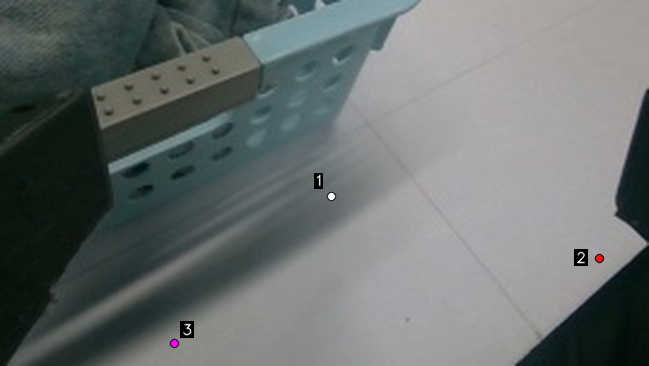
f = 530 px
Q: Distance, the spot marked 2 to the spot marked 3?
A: approximately 166mm
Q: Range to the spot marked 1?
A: approximately 205mm
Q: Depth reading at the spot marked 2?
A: approximately 213mm
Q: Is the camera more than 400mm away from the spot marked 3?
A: no
